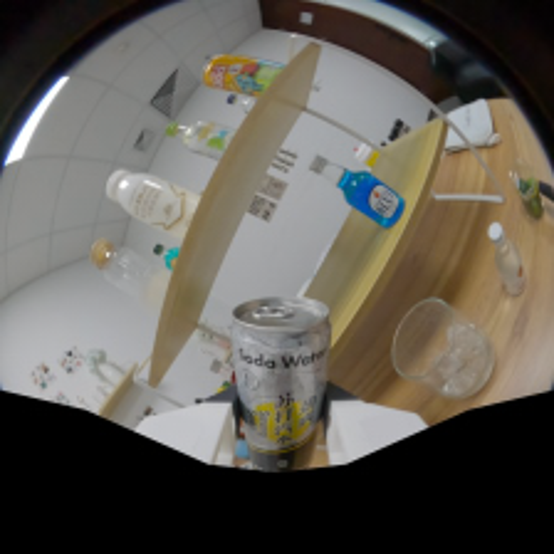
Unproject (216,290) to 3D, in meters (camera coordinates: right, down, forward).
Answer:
(-0.624, 0.124, 2.163)

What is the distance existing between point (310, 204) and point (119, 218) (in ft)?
6.48

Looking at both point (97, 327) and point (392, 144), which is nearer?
point (392, 144)

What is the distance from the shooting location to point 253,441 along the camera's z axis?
98 millimetres

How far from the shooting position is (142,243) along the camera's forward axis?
2035mm

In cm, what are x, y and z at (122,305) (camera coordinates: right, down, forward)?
(-115.1, 20.1, 129.9)

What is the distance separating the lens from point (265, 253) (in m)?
2.04

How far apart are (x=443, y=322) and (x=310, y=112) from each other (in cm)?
37.6

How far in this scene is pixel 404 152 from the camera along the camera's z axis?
0.701 feet

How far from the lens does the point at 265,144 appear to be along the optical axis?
0.729ft

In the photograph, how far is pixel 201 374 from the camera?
119.8cm

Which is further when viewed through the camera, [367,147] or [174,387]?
[174,387]

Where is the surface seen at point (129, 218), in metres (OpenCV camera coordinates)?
(-1.655, -0.672, 1.947)

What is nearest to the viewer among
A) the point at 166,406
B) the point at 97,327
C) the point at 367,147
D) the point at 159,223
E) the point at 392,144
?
the point at 159,223

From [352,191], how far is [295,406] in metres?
0.18

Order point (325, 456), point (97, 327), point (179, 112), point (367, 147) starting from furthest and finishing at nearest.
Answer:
point (179, 112), point (97, 327), point (367, 147), point (325, 456)

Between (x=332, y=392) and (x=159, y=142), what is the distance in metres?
2.54

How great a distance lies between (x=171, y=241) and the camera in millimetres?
2023

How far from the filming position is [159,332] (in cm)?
20.3

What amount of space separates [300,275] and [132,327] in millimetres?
1548

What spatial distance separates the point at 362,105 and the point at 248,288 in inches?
91.76

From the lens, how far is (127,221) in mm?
1920

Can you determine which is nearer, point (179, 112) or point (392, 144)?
point (392, 144)
